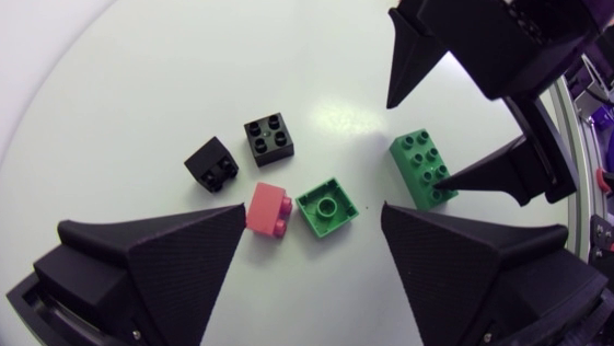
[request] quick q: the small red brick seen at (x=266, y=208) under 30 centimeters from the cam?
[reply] Yes.
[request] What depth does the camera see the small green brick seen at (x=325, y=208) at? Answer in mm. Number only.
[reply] 172
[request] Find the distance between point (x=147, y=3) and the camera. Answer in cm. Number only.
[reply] 30
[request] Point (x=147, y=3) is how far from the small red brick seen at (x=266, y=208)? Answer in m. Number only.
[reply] 0.44
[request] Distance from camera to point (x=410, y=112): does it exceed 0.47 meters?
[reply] No.
